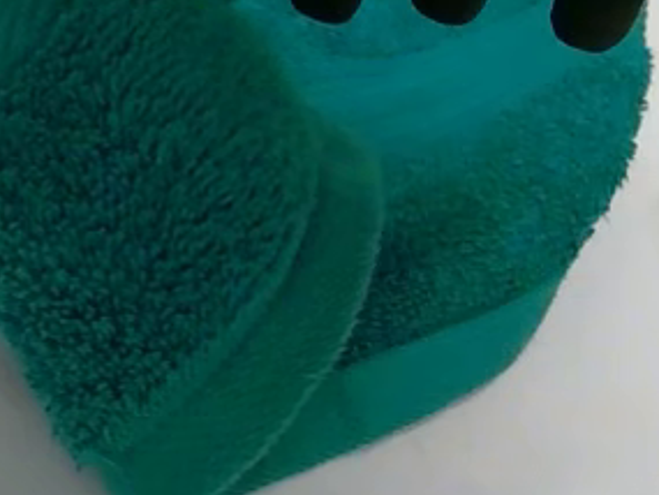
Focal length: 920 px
What's the depth to the spot at pixel x=428, y=399? Use a full sentence.
In this image, the depth of the spot at pixel x=428, y=399 is roughly 8.3 in.
what depth is the spot at pixel x=623, y=447 at
Use a full sentence.
As far as I can tell, the spot at pixel x=623, y=447 is 9.5 in from the camera.
Let me know the depth of the spot at pixel x=163, y=463. Use a full sentence.
Seen from the camera, the spot at pixel x=163, y=463 lies at a depth of 6.0 in.
